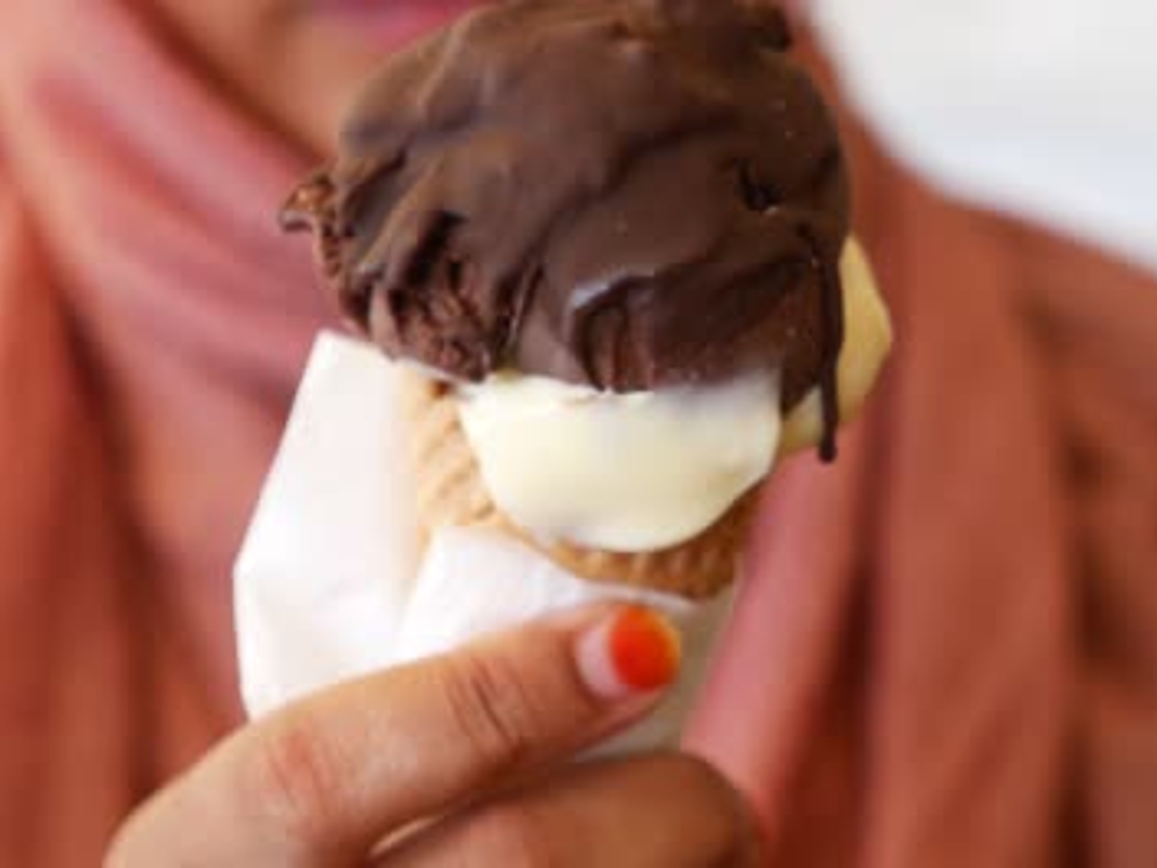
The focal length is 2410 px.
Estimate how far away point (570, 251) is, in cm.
30.6
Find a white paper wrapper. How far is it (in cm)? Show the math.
Location: (376, 567)
Opposite edges: (264, 494), (691, 698)
Size in pixels = sqrt((691 - 264)^2 + (698 - 494)^2) = 473 px
True size ≈ 7.0 cm
Distance from the camera = focal length * true size / size in pixels = 2410 * 7.0 / 473 = 35.7 cm
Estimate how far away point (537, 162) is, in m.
0.31
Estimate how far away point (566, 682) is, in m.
0.33
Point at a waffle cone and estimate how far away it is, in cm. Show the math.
Location: (478, 507)
Opposite edges: (409, 448), (731, 583)
Size in pixels = sqrt((731 - 409)^2 + (583 - 448)^2) = 349 px
True size ≈ 4.9 cm
Distance from the camera = focal length * true size / size in pixels = 2410 * 4.9 / 349 = 33.8 cm
